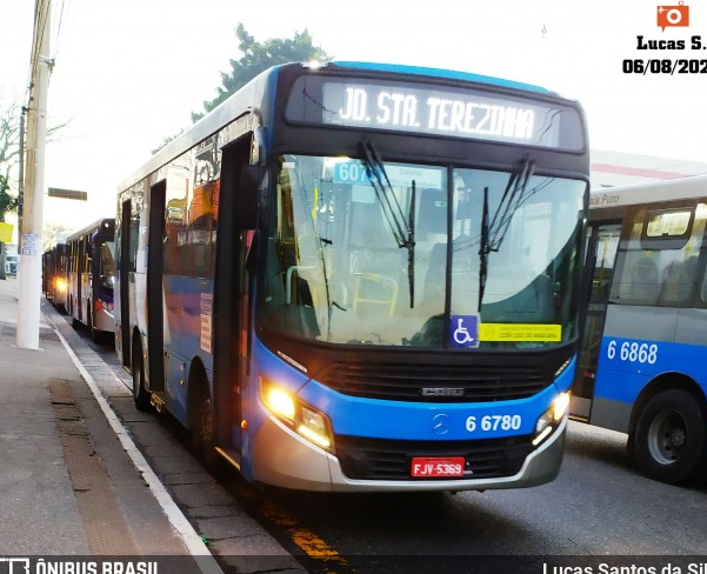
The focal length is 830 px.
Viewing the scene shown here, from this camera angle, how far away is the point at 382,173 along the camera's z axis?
561 centimetres

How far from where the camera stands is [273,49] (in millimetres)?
55074

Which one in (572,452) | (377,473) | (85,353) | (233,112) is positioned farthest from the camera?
(85,353)

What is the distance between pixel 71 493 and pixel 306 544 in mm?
1987

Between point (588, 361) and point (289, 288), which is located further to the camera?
point (588, 361)

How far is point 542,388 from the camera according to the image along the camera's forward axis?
5.92 meters

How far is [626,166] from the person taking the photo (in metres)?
48.8

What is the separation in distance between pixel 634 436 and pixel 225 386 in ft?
15.4

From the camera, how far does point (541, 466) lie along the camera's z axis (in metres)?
5.93

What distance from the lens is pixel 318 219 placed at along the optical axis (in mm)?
5494

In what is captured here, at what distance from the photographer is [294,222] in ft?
18.1

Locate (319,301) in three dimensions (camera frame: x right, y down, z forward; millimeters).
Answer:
(-225, 97, 5463)

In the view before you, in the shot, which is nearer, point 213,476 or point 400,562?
point 400,562

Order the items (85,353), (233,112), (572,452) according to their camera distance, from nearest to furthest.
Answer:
(233,112), (572,452), (85,353)

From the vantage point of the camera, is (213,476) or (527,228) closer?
(527,228)

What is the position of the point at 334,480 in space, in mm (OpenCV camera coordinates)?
(-123, 1268, 5431)

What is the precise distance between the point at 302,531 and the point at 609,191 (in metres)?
5.73

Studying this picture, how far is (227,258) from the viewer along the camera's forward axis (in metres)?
6.74

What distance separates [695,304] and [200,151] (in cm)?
509

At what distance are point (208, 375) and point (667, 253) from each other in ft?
16.4

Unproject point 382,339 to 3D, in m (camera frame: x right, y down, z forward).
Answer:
(0.19, 0.35, 5.46)

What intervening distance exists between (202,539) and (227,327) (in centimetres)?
170

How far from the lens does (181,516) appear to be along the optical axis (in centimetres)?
624
